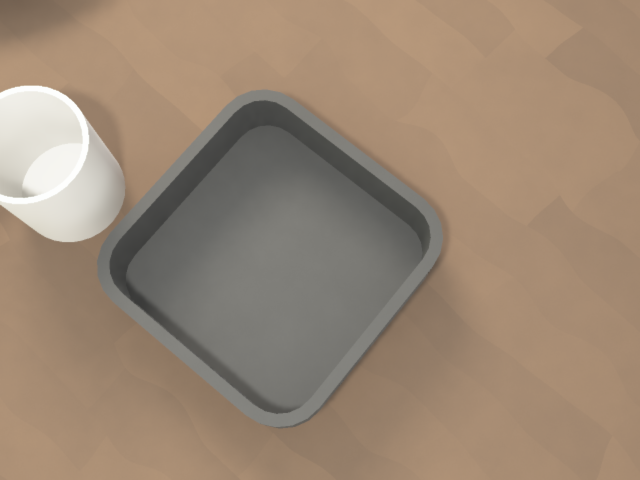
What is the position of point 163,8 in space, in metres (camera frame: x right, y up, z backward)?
(-0.107, 0.158, -0.550)

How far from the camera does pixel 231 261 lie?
1.650 feet

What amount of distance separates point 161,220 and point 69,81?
12.1cm

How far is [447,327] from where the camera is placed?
0.496 metres

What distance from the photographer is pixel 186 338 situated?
1.611 feet

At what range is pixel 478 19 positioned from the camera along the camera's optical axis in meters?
0.547

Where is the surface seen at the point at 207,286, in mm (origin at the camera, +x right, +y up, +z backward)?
(-70, -29, -499)

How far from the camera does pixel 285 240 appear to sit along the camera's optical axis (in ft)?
1.661

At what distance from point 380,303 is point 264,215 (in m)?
0.092

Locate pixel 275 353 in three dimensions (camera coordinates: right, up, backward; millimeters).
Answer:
(-27, -69, -489)

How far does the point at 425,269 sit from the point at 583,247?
117 mm

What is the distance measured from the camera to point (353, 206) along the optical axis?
1.678 ft

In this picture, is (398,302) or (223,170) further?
(223,170)

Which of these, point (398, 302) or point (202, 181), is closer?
point (398, 302)

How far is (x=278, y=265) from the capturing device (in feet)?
1.648

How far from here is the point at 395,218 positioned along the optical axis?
51.0 cm

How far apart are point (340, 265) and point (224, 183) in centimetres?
9.2

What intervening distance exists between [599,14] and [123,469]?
42.8 cm

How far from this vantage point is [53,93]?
17.45 inches

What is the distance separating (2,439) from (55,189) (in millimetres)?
162
